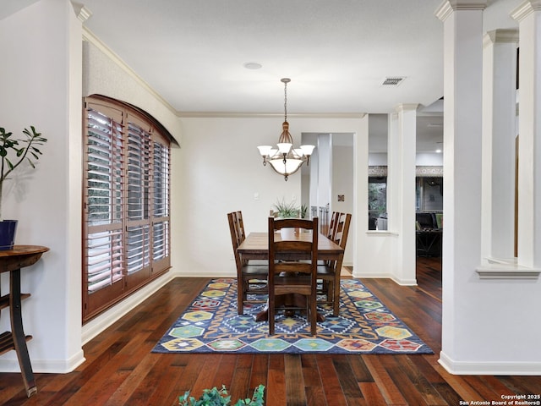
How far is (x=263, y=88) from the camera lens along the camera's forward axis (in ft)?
14.1

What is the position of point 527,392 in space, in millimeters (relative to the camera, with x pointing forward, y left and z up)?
(2162, -1547, -1140)

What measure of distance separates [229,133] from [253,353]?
3.63 m

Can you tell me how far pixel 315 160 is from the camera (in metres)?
8.77

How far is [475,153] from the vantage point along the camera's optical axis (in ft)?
7.94

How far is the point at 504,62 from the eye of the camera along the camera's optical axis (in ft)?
9.64

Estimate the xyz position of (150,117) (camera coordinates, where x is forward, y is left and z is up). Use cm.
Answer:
(447, 149, 107)

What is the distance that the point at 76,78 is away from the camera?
2537mm

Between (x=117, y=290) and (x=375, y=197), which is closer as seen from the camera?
(x=117, y=290)

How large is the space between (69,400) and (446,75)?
10.4ft

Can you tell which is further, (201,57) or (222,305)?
(222,305)

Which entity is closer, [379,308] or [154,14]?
[154,14]

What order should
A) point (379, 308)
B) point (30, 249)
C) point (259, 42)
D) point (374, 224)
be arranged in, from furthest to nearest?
point (374, 224)
point (379, 308)
point (259, 42)
point (30, 249)

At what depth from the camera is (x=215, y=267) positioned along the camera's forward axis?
5590mm

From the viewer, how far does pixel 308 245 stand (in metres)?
2.98

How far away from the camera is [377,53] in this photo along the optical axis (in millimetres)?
3299

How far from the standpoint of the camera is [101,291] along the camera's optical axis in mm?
3236

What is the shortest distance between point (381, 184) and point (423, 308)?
665 cm

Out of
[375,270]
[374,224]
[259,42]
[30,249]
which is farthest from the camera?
[374,224]

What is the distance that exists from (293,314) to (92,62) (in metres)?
2.88

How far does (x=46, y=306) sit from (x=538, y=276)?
3303mm

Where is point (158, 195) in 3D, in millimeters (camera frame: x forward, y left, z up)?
(4992, 1554, 100)

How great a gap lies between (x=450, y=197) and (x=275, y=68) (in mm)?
2142
